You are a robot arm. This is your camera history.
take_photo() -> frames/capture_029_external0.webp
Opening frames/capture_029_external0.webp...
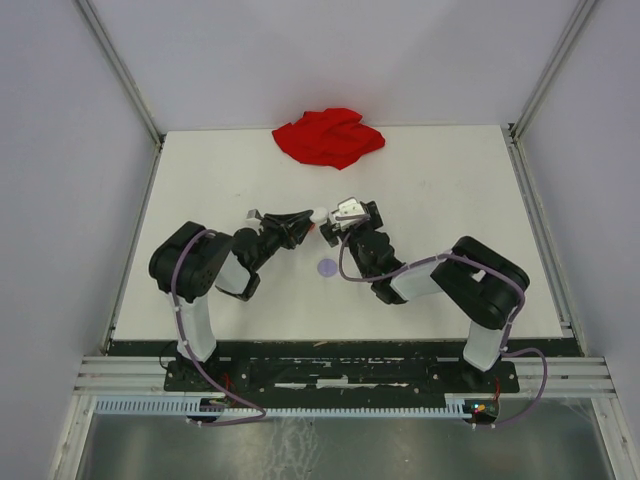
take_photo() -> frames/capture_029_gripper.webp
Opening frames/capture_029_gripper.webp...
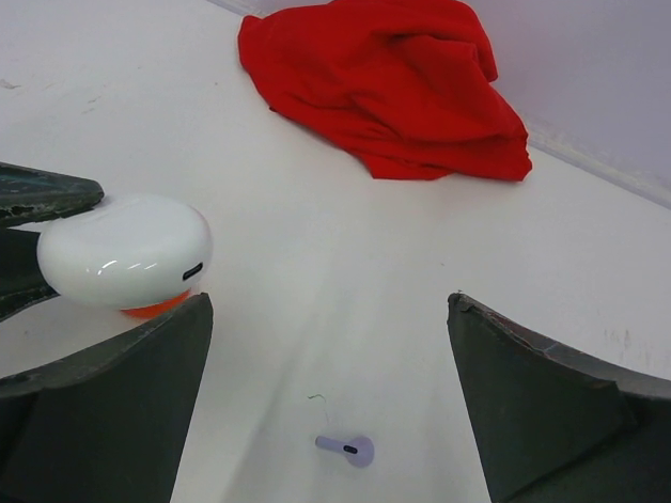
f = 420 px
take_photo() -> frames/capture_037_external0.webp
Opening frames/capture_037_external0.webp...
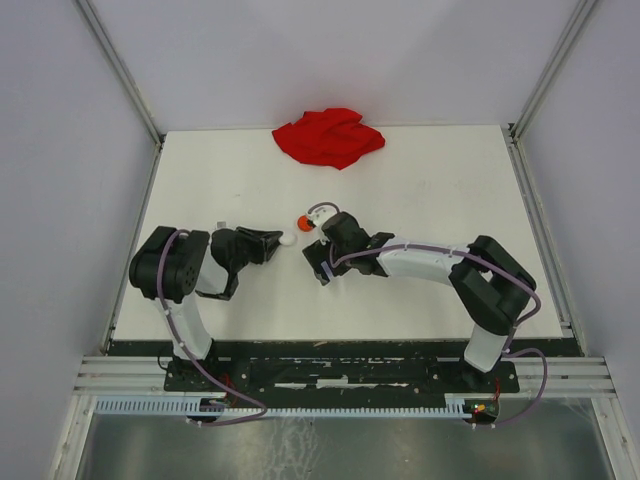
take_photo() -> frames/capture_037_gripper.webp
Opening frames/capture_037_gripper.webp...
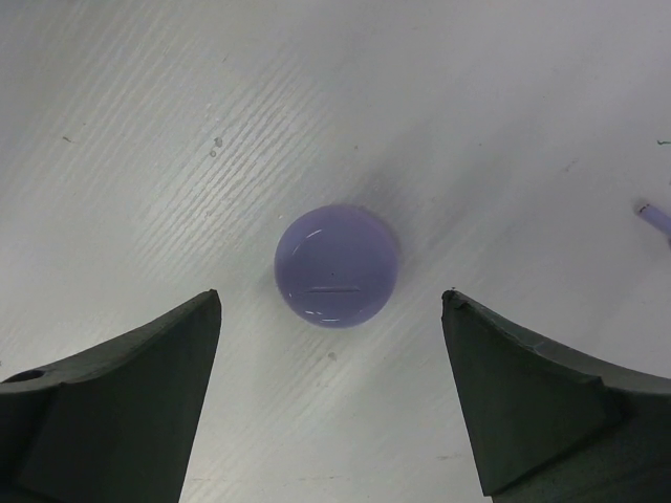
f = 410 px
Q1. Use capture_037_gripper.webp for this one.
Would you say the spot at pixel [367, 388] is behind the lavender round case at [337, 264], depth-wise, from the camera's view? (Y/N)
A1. Y.

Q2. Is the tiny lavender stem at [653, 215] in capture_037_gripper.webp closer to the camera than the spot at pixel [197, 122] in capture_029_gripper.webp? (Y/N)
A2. Y.

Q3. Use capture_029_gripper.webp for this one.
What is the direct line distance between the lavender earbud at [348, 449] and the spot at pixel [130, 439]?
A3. Approx. 6.2 inches.

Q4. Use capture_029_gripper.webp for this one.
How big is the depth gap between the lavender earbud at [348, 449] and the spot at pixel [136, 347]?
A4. Approx. 5.1 inches.

